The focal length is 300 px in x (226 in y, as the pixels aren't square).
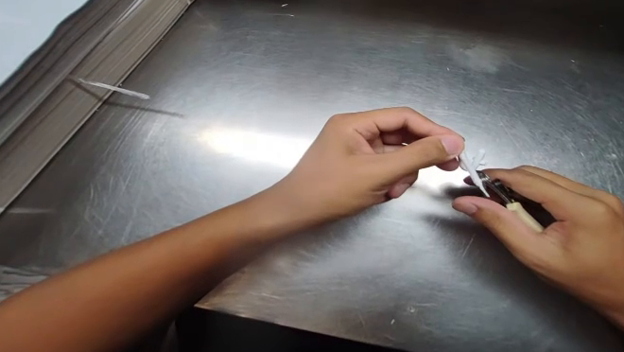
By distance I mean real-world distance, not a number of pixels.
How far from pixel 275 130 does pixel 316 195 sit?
6.00 inches

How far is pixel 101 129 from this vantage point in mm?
357

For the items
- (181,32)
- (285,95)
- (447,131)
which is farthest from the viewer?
(181,32)

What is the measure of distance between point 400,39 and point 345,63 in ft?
0.278

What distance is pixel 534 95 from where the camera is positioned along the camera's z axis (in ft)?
0.942

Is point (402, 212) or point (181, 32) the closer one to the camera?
point (402, 212)

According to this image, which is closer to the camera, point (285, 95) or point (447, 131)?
point (447, 131)

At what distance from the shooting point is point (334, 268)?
293 mm

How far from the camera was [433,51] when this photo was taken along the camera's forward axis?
312 mm

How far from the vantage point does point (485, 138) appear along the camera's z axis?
285 mm

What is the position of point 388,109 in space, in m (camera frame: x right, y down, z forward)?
(0.051, -0.058, 0.195)

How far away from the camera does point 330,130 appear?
20.4 cm

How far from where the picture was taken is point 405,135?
222 mm

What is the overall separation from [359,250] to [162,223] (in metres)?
0.180

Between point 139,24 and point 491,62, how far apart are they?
411 mm

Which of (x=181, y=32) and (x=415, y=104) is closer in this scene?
(x=415, y=104)

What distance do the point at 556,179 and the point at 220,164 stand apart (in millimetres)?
295

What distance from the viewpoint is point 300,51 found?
33.9 centimetres

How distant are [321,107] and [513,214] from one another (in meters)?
0.218

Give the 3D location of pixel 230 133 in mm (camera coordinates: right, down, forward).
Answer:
(-84, -59, 331)

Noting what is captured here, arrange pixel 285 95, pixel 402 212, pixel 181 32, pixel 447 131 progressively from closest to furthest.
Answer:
pixel 447 131, pixel 402 212, pixel 285 95, pixel 181 32

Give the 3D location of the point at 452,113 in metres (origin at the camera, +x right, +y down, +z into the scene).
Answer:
(0.150, -0.084, 0.294)

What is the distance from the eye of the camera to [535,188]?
191 mm
